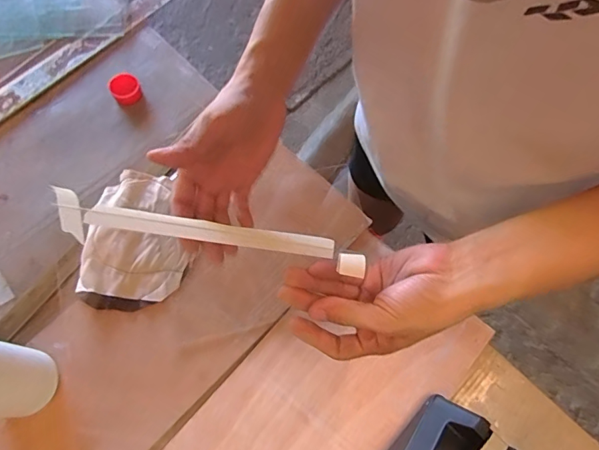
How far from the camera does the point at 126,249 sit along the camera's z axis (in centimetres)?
52.1

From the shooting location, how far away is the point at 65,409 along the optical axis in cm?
45.7

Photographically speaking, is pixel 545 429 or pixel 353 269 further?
pixel 545 429

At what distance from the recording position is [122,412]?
1.513ft

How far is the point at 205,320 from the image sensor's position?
0.502 metres

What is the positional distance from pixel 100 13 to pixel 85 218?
1.576 feet

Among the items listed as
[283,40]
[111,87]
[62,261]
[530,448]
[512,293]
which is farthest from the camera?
[111,87]

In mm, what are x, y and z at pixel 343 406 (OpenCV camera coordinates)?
(49, 200, 471)

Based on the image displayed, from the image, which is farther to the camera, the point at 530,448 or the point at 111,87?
the point at 111,87

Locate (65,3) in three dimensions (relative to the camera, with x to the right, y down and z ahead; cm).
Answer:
(-35.8, -33.8, 68.3)

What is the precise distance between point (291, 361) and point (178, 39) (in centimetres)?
158.1

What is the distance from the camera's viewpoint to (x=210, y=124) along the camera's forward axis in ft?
1.102

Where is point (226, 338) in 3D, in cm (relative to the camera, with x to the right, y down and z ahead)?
(-8.3, 13.0, 49.6)

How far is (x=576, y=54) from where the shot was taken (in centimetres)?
24.2

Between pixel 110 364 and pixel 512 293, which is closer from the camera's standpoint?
pixel 512 293

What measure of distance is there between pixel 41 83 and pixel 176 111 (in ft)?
0.663

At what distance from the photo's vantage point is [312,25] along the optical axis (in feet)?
1.256

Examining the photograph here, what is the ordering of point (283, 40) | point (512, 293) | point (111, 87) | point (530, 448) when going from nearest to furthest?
1. point (512, 293)
2. point (283, 40)
3. point (530, 448)
4. point (111, 87)

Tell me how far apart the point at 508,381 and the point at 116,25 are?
2.399ft

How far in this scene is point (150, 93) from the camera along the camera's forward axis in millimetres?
633

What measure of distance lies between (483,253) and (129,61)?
57.4cm

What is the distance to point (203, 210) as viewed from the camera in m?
0.398

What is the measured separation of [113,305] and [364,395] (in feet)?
0.993
